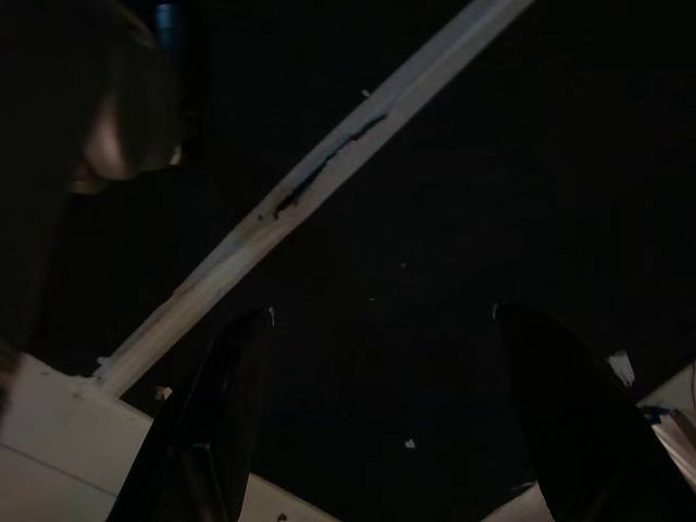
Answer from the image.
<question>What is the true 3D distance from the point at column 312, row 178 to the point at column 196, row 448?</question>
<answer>0.442m</answer>
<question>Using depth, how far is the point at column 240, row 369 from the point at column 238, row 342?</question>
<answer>0.007m</answer>
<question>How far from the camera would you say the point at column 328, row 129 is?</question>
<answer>0.476m</answer>
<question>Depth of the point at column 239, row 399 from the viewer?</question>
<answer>0.078m</answer>
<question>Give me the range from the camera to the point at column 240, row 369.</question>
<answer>0.082m</answer>
